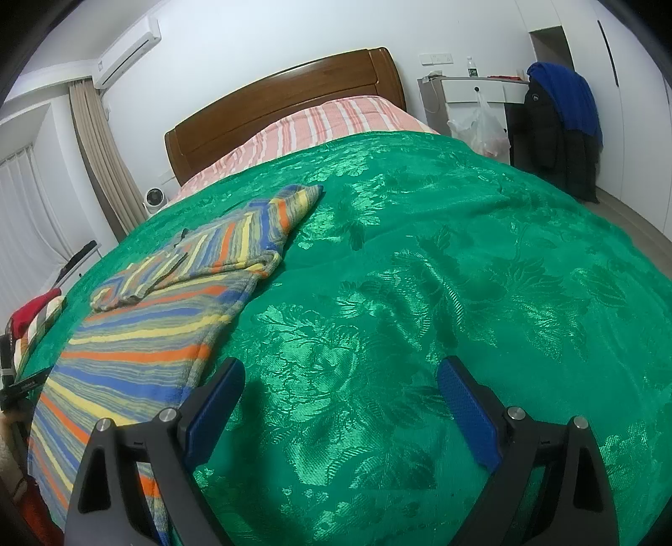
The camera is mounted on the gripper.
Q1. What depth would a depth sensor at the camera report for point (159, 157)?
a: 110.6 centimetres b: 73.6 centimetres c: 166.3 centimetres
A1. c: 166.3 centimetres

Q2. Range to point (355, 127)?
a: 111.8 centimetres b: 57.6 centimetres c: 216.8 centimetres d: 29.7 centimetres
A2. a: 111.8 centimetres

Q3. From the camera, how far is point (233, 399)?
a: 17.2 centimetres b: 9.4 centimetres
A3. b: 9.4 centimetres

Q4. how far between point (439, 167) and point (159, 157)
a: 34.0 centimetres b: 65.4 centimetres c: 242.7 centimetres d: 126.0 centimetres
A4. c: 242.7 centimetres

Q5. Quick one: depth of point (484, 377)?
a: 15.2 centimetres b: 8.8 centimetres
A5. b: 8.8 centimetres

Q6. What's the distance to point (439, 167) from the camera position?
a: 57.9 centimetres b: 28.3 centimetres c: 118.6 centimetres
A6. b: 28.3 centimetres

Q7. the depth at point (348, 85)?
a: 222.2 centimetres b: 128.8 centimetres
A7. b: 128.8 centimetres

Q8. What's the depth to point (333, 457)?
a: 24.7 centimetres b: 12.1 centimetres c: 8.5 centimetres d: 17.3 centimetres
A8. c: 8.5 centimetres

